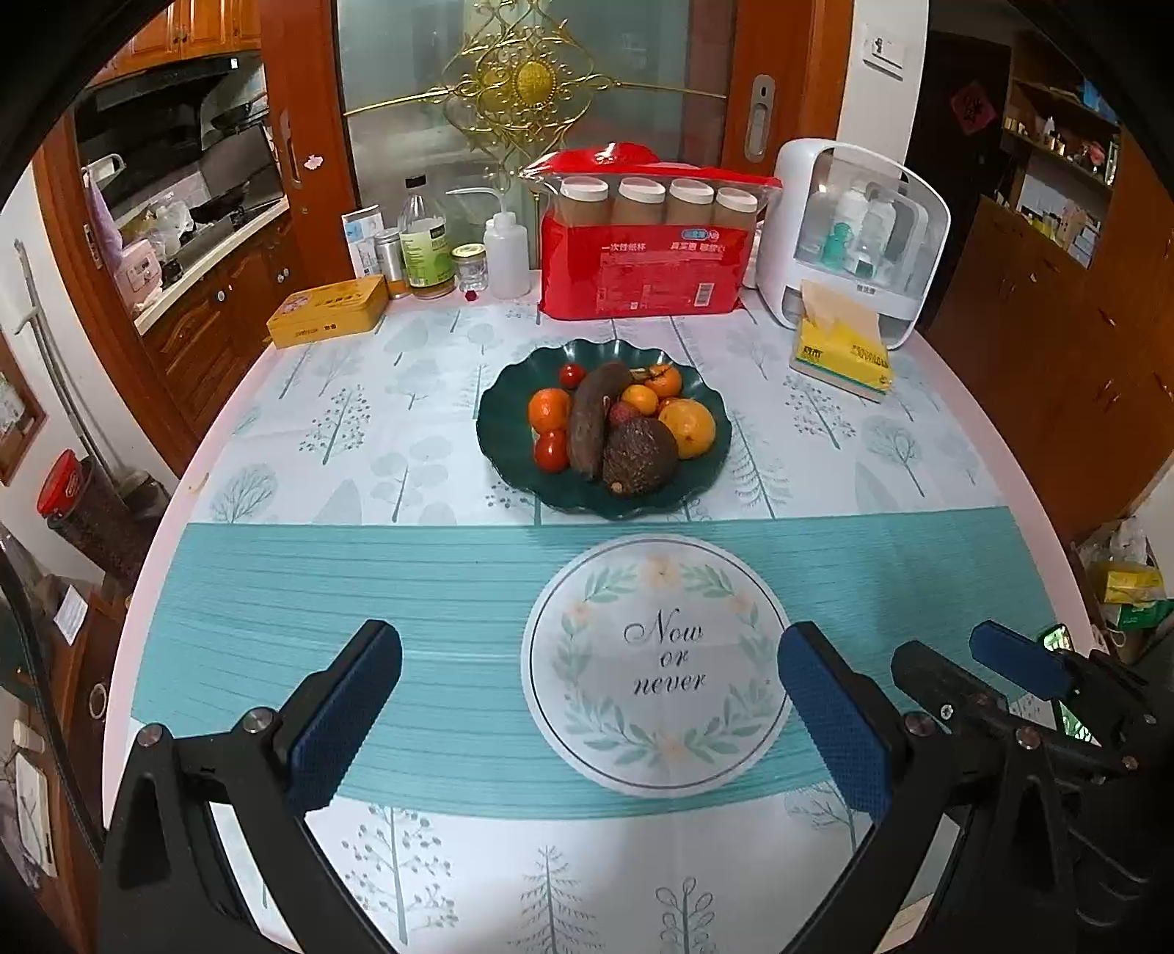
Q1. Imagine wiping the image blank with a sideways stroke beginning at the right border. Does the white storage box at (x=855, y=234) vanish ahead of the centre point?
A1. yes

Q2. If you're looking at the avocado in the image and want to look at the yellow tissue pack at (x=844, y=351) next, which way do you shift your gaze, right or left?
A2. right

Q3. If a crop mistakenly cut the part of the yellow tin at (x=329, y=311) out of the photo, which half was kept, right or left?
A3. right

Q4. A vertical partition drawn in the image halfway between the yellow tissue pack at (x=844, y=351) and the red paper-cup pack at (x=646, y=256) splits the picture in two. Which part holds the red paper-cup pack at (x=646, y=256): right or left?
A4. left

Q5. Trimming the picture strip by strip from its top, does the red paper-cup pack at (x=646, y=256) survive longer than the long brown sweet potato?
A5. no

Q6. Compared with the red paper-cup pack at (x=646, y=256), does the avocado have more room between it and the photo's bottom edge?
A6. no

